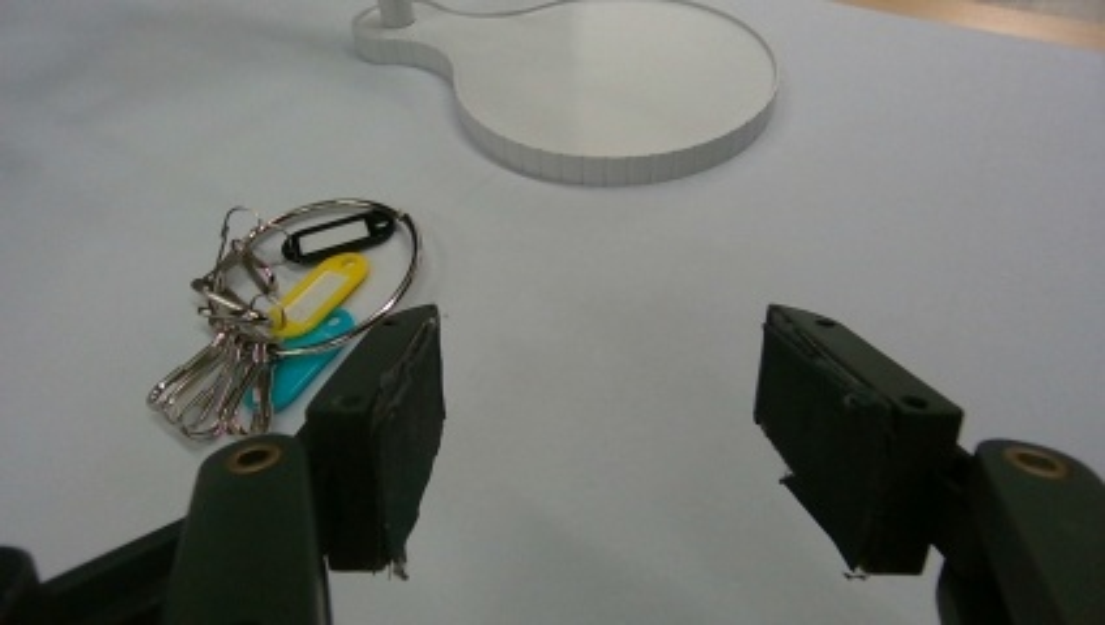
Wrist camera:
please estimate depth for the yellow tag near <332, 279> 8.9 inches
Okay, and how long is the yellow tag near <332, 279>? 1.8 inches
